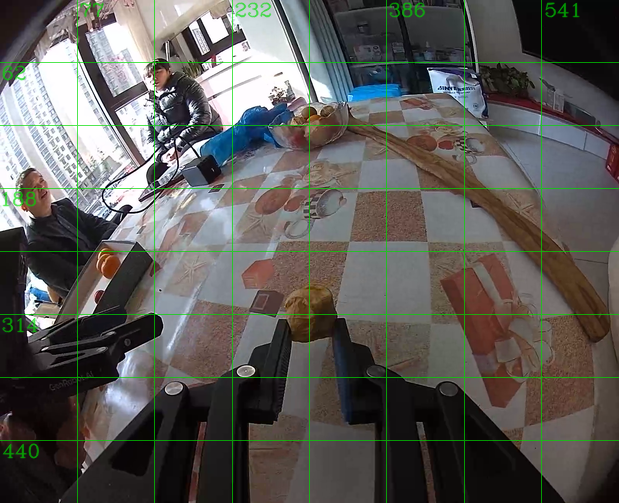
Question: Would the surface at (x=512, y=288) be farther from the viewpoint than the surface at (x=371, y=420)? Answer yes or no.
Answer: Yes.

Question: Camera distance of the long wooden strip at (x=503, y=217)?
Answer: Around 14.1 cm.

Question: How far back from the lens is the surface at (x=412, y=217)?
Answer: I'd say 18.4 cm.

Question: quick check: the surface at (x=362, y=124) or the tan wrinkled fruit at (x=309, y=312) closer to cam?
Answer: That's the tan wrinkled fruit at (x=309, y=312).

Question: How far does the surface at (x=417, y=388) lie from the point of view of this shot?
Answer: About 6.8 cm from the camera.

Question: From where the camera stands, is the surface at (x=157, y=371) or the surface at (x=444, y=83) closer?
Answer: Closer: the surface at (x=157, y=371)

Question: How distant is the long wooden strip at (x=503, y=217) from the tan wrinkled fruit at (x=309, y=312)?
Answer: About 16.5 cm, straight-line.

